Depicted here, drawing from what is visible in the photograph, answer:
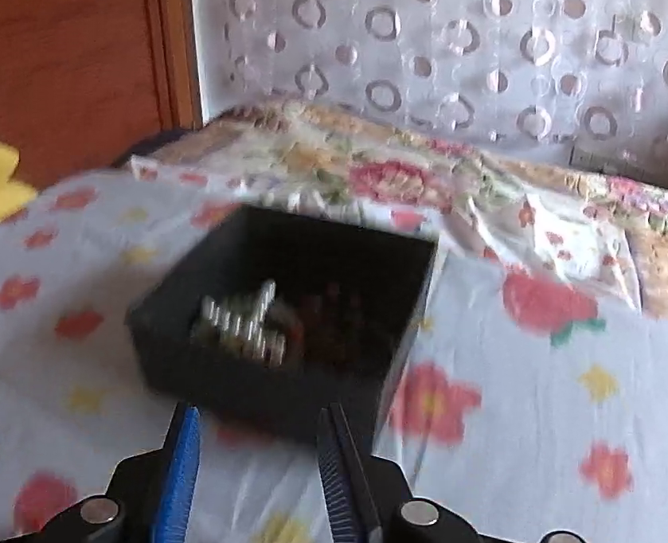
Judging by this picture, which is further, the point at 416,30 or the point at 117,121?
the point at 416,30

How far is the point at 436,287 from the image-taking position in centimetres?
34.1

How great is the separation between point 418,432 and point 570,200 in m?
1.041

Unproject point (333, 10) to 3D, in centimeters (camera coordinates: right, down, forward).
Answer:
(3.1, -110.8, 188.3)

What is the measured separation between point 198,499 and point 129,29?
4.041 ft

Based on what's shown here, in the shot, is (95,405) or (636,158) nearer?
(95,405)

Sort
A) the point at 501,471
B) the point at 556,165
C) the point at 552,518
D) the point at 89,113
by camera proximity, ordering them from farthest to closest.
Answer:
1. the point at 556,165
2. the point at 89,113
3. the point at 501,471
4. the point at 552,518

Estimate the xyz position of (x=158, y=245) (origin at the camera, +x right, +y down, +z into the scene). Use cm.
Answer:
(-13.9, -2.2, 37.4)

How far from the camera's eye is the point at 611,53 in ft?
5.146

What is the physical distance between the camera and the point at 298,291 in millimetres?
318

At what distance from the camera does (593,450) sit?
0.748 ft

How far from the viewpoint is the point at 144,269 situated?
1.132 feet

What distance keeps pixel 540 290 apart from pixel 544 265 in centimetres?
56.2

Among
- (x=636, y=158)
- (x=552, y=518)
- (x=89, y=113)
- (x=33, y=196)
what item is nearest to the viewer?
(x=552, y=518)

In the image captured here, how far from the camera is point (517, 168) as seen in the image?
1216 millimetres

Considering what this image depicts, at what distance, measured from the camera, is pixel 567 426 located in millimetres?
242

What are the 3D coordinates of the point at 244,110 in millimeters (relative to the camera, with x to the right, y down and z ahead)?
(-252, -480, 1383)

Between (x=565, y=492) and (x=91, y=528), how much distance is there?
0.222m

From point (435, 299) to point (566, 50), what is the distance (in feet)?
5.940

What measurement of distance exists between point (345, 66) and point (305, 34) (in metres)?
0.229

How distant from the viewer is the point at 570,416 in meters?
0.248

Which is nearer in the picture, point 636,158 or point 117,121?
point 117,121

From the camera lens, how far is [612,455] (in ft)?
0.734
